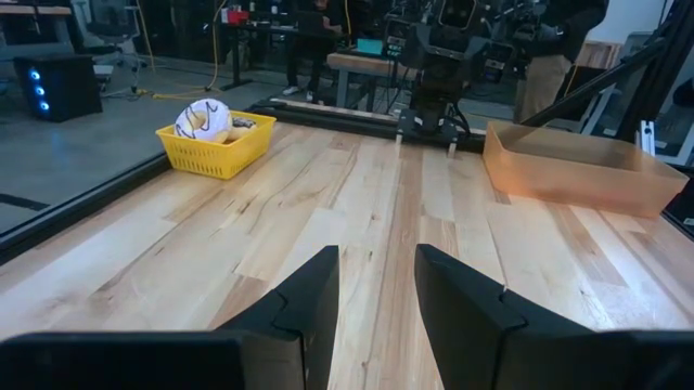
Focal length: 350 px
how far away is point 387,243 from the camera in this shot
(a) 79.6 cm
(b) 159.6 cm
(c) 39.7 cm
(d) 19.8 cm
c
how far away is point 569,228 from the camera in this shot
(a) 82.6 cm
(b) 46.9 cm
b
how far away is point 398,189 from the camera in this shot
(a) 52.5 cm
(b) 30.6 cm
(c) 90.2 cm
a
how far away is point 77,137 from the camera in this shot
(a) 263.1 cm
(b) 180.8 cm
a
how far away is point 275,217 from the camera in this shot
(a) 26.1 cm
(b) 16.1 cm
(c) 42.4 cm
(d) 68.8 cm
c
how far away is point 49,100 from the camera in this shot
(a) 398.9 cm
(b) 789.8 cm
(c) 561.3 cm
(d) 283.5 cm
d
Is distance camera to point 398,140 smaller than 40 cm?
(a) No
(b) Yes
a
